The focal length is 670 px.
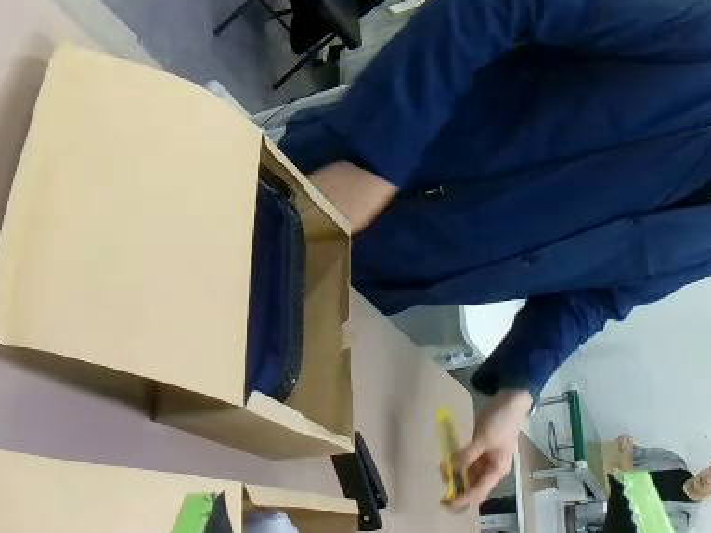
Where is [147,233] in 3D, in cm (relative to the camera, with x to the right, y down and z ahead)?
(-14.0, -2.4, 43.8)

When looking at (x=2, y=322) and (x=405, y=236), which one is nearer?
(x=2, y=322)

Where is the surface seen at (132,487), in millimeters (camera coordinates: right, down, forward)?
(-135, 129, 373)

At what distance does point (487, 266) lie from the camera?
2.871 feet

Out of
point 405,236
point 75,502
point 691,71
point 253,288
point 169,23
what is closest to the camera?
point 75,502

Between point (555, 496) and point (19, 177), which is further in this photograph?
point (555, 496)

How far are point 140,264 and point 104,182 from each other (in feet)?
0.197

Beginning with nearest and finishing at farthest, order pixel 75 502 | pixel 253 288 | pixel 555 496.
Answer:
1. pixel 75 502
2. pixel 253 288
3. pixel 555 496

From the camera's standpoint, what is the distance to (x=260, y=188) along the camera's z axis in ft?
1.950

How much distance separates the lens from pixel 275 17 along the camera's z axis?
2687 mm

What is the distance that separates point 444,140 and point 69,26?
47.2cm

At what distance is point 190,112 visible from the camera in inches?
19.65

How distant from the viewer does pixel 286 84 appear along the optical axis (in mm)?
2687

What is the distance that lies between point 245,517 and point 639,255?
62.0 cm

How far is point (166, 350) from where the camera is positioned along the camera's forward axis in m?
0.420

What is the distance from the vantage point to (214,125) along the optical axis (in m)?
0.514

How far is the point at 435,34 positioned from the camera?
2.249ft

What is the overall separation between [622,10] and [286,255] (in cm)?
44.6

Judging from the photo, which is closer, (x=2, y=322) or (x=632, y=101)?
(x=2, y=322)

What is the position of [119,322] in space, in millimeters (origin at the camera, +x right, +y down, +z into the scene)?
(-147, 33, 402)

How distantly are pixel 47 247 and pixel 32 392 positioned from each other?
9.6 centimetres

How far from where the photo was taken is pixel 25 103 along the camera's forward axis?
434 millimetres

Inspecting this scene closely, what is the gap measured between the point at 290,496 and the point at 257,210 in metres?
0.243
